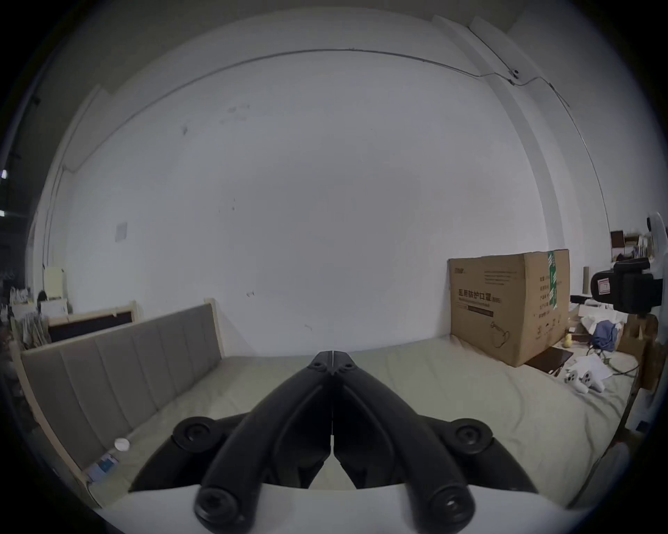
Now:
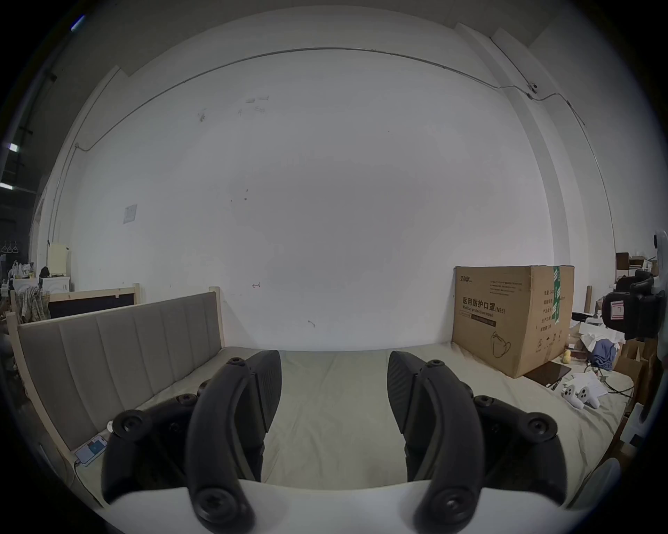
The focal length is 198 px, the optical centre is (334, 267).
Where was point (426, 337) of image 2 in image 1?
[424, 332]
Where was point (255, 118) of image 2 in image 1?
[237, 125]
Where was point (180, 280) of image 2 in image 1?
[175, 293]
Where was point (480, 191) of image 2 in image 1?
[469, 181]
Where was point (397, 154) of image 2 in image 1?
[382, 151]
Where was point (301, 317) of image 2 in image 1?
[297, 322]
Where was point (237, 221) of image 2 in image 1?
[226, 231]
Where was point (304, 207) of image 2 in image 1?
[292, 211]
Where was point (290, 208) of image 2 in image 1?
[278, 213]
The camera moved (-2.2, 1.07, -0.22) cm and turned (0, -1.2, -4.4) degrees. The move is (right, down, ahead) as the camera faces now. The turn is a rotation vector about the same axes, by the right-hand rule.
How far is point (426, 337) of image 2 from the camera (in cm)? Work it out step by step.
Match in image 1: (424, 332)
Lens distortion: too large to triangulate
Depth by eye ≈ 114.0 cm
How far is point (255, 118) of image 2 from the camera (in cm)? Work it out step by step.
Match in image 1: (237, 125)
Lens distortion: too large to triangulate
Depth by eye ≈ 115.2 cm
